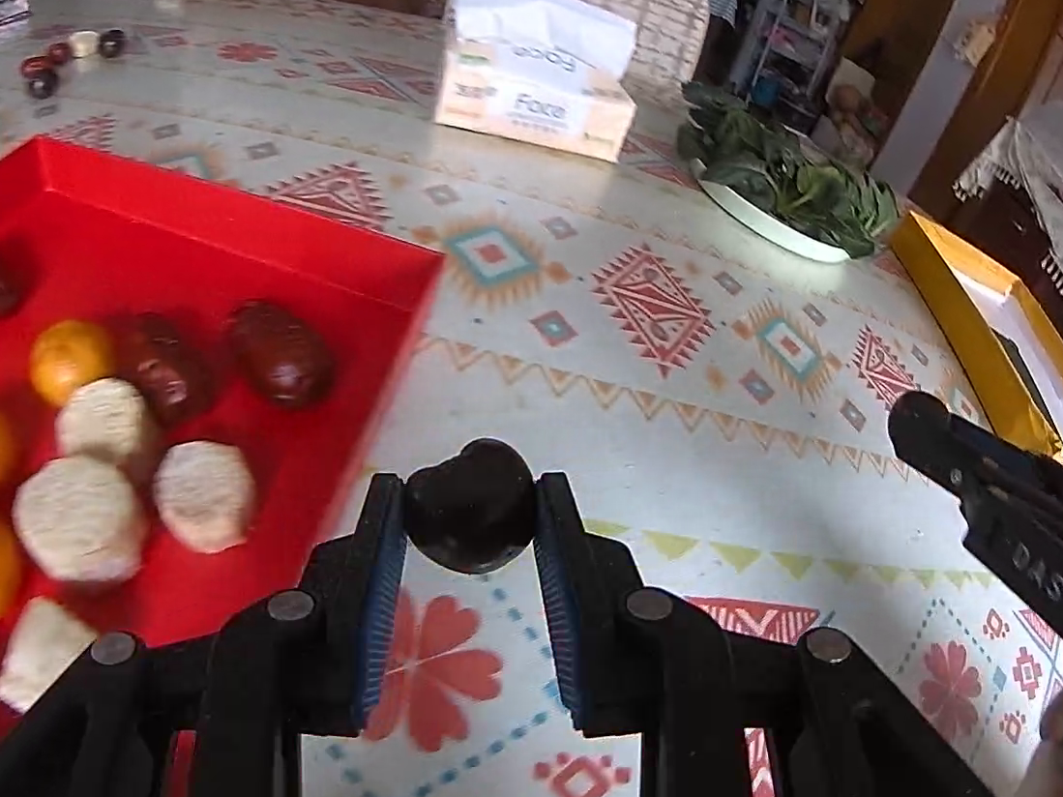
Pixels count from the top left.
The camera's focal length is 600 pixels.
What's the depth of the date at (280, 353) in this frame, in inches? Roughly 7.7 inches.
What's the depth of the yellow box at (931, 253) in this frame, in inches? Roughly 16.7 inches.
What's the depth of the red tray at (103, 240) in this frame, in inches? Roughly 9.6 inches.
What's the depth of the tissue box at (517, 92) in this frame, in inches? Roughly 15.0 inches.
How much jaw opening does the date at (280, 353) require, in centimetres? Roughly 2.8 centimetres.
